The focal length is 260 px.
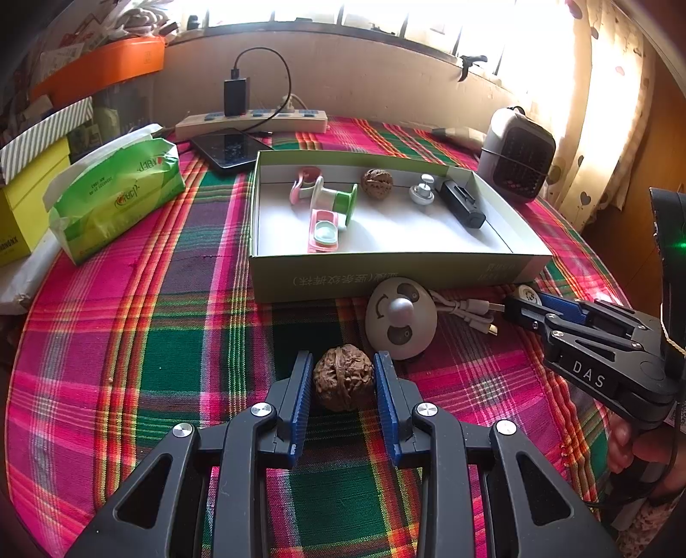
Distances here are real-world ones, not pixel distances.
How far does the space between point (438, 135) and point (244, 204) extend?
0.476 metres

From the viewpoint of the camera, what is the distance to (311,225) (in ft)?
0.554

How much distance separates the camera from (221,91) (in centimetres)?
38.6

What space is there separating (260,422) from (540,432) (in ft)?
0.530

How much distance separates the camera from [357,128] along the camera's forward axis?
1.397 feet

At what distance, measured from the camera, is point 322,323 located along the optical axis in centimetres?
14.5

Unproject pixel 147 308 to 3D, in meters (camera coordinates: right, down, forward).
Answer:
(-0.121, 0.010, 0.131)

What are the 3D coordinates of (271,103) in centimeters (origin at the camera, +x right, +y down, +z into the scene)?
(-15.0, -39.7, 43.9)

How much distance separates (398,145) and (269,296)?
0.376m

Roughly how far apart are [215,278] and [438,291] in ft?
0.487

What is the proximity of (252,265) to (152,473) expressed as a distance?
3.85 inches

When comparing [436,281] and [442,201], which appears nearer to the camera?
[436,281]

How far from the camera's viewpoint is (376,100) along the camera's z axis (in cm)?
47.5

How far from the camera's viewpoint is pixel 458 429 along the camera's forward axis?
6.7 cm

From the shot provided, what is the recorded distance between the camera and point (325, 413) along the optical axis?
114 millimetres

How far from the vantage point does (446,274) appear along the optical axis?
0.161 m

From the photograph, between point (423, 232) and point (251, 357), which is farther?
point (423, 232)

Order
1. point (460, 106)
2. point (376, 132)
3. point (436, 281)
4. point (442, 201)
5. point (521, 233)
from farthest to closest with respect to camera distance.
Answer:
point (460, 106), point (376, 132), point (442, 201), point (521, 233), point (436, 281)

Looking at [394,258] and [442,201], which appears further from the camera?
[442,201]

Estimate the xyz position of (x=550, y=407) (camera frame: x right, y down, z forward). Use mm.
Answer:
(140, 78, 124)

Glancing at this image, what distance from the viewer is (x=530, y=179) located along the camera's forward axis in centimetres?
29.2

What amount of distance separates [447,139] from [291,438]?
59.6cm

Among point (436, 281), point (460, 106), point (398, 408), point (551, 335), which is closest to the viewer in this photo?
point (398, 408)
